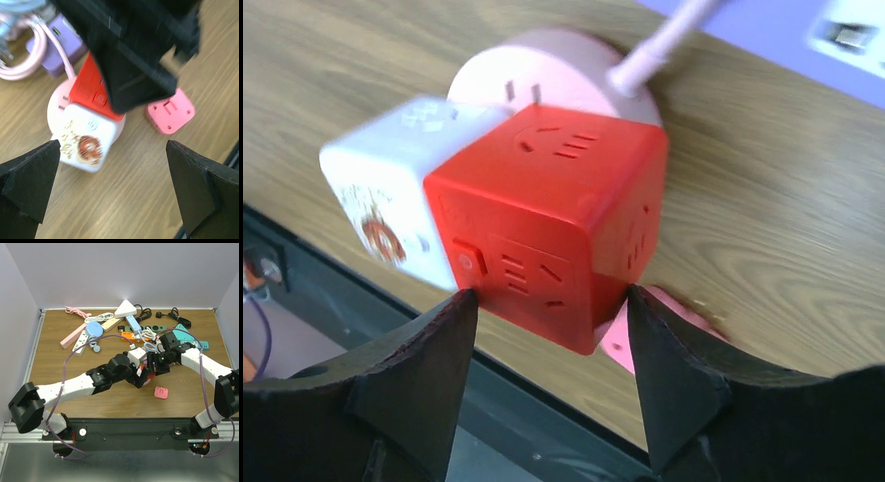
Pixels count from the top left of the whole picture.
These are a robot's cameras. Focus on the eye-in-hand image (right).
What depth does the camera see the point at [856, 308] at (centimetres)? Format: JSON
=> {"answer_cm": 17.8}
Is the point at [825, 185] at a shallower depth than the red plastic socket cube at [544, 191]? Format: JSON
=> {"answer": false}
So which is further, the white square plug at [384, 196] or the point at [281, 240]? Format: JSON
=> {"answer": "point at [281, 240]"}
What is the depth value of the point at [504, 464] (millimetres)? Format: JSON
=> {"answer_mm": 424}
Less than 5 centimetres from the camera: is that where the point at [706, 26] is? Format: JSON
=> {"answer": false}
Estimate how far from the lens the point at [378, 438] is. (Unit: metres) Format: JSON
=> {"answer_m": 0.074}
